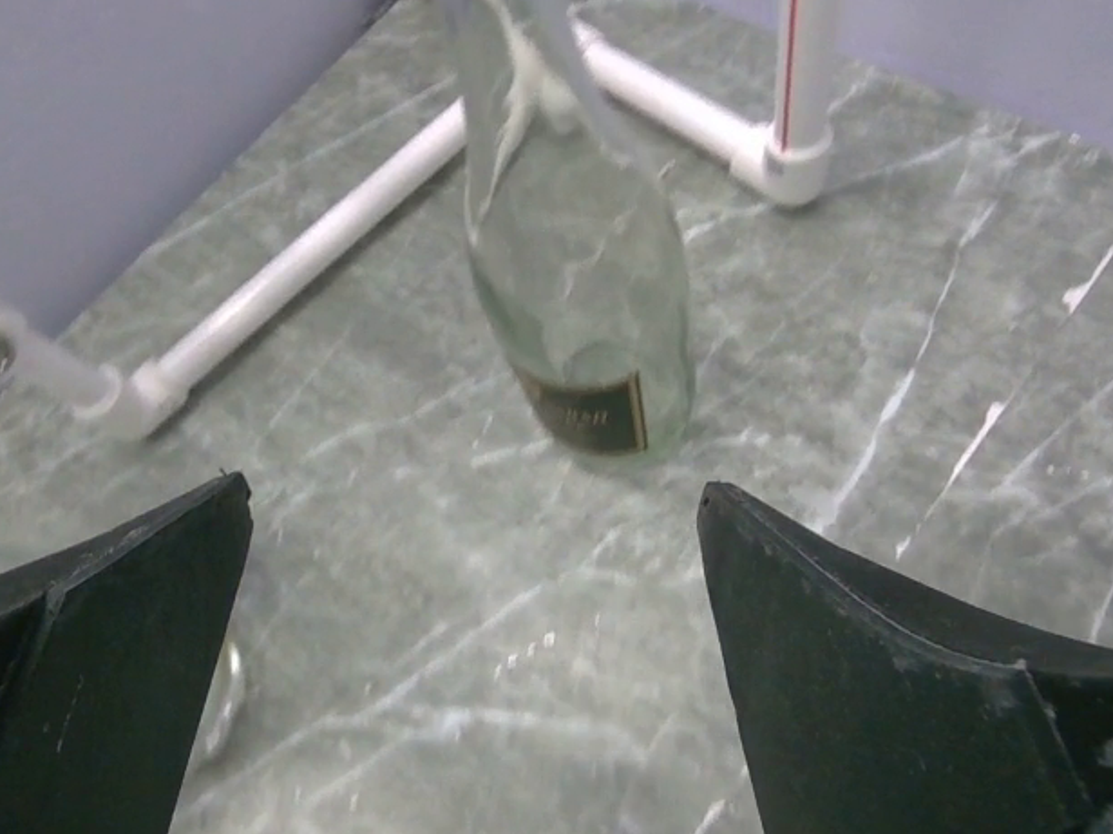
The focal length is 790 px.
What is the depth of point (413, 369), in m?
0.461
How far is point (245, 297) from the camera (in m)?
0.484
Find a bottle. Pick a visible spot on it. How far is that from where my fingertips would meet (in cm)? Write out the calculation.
Where the fingertips would meet: pixel (470, 498), depth ≈ 14.9 cm
Bottle: pixel (574, 245), depth ≈ 25.6 cm
Ahead = object depth - fingertip depth = 25.6 - 14.9 = 10.7 cm
Right of the fingertips ≈ 3.0 cm
Down from the fingertips ≈ -6.9 cm
Distance = sqrt(ahead^2 + right^2 + down^2) = sqrt(10.7^2 + 3.0^2 + (-6.9)^2) = 13.1 cm
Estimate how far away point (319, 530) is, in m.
0.433
